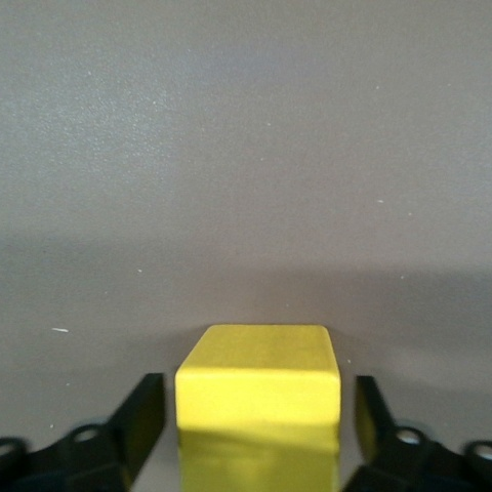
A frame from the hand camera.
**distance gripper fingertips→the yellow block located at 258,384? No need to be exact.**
5 cm

